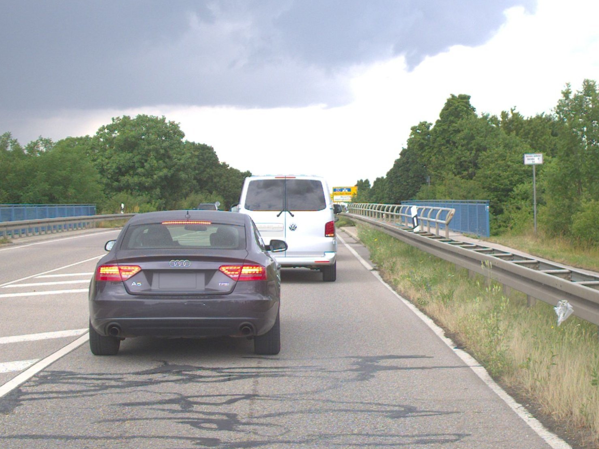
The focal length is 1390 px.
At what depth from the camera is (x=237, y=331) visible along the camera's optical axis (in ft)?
41.0

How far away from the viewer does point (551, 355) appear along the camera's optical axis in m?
11.5

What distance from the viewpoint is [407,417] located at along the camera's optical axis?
976cm

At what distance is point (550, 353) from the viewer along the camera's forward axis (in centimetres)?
1166

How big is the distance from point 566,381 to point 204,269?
3611 millimetres

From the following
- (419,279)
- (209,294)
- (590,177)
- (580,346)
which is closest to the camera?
(580,346)

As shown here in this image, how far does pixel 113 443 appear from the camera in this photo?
882cm

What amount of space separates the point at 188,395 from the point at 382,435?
2304 mm

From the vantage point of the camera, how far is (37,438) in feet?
29.3

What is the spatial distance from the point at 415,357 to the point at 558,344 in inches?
68.6

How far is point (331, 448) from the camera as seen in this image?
863cm

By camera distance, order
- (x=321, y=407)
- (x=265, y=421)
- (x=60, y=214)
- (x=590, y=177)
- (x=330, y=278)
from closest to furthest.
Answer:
1. (x=265, y=421)
2. (x=321, y=407)
3. (x=330, y=278)
4. (x=590, y=177)
5. (x=60, y=214)

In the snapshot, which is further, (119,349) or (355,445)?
(119,349)

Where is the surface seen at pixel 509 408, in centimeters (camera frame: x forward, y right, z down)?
(1014, 154, 134)

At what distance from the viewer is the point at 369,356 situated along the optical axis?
1358 centimetres

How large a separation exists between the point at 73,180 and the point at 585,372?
66648 millimetres

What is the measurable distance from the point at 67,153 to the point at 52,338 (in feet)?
194

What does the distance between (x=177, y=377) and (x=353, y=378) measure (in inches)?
60.4

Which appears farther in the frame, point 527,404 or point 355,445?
point 527,404

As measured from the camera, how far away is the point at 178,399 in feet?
34.9

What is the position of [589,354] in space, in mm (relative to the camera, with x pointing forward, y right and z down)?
(11566, 2423, 1080)

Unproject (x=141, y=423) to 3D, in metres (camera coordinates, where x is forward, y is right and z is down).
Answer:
(9.47, -1.07, 1.35)

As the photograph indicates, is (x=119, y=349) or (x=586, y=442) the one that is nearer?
(x=586, y=442)
